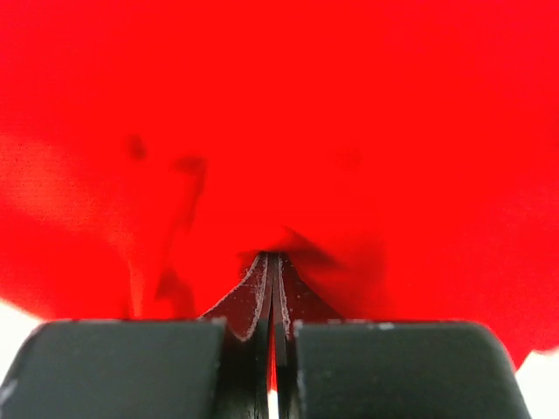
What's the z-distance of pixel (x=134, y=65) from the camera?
approx. 13.3 cm
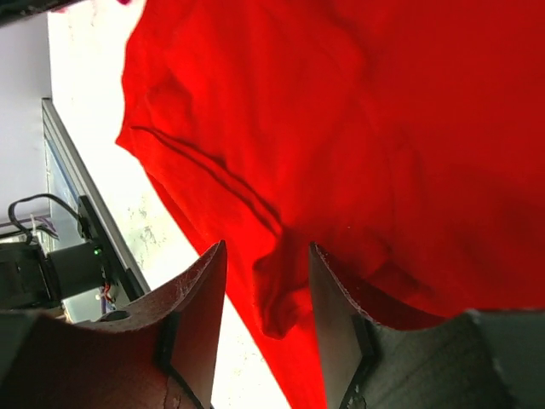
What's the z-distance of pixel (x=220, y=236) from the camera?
approx. 20.4 cm
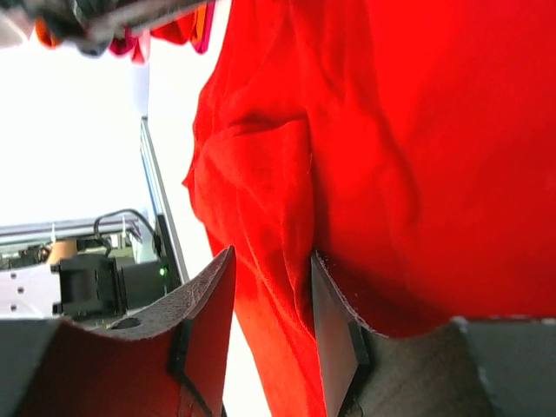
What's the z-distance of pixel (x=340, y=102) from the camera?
approx. 12.5 cm
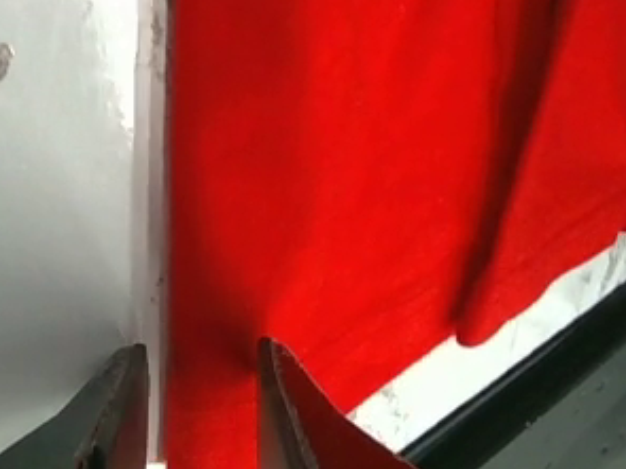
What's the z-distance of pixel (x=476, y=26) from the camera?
approx. 19.3 cm
